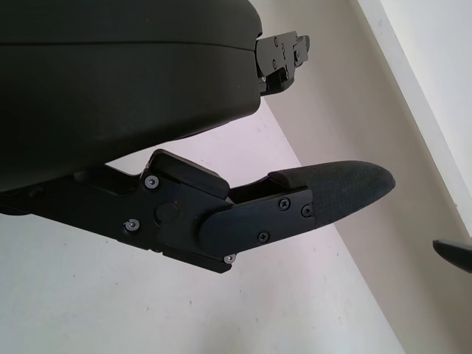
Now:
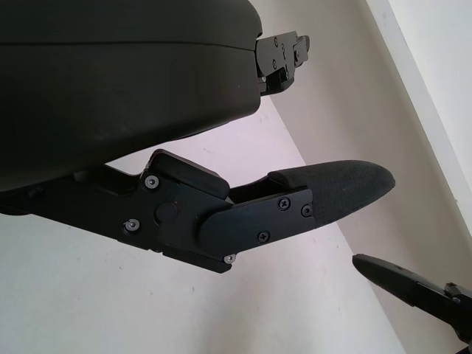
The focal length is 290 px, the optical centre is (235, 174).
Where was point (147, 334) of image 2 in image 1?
[143, 351]
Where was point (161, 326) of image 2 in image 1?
[158, 342]
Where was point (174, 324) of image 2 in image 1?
[171, 339]
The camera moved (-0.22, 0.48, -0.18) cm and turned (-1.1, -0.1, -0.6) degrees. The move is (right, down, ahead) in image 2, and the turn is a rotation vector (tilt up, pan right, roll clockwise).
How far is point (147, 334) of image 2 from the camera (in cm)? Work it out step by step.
Match in image 1: (143, 351)
Lens distortion: small
With the camera's turn undone = (143, 351) rotated by (1.1, 0.1, 0.6) degrees = (143, 342)
Disparity in y = 342 − 334 = 8 px, too small to triangulate
Estimated depth ≈ 19.1 cm
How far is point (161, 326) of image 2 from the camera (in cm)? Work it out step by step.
Match in image 1: (158, 342)
Lens distortion: small
With the camera's turn undone = (158, 342) rotated by (1.1, 0.1, 0.6) degrees = (158, 334)
Disparity in y = 334 − 326 = 8 px, too small to triangulate
Estimated depth ≈ 20.3 cm
